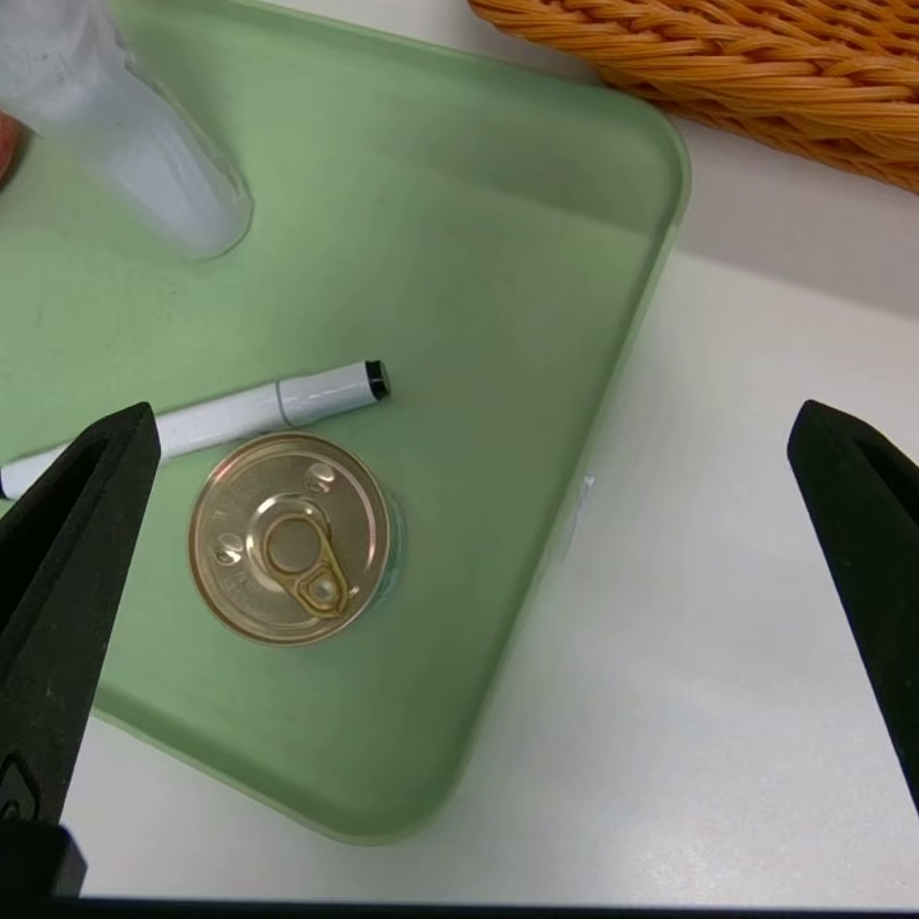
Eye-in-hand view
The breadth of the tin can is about seven centimetres.
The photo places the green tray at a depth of thirty centimetres.
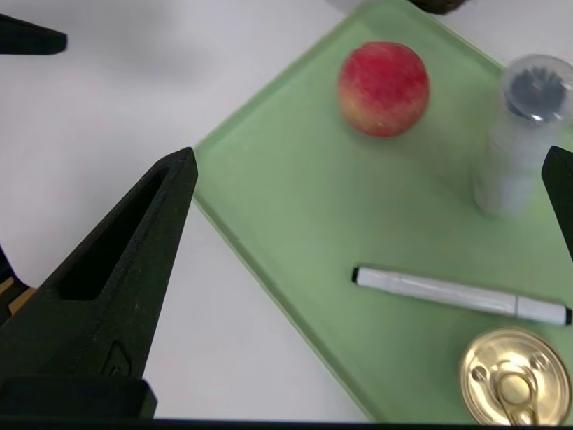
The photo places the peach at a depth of thirty-three centimetres.
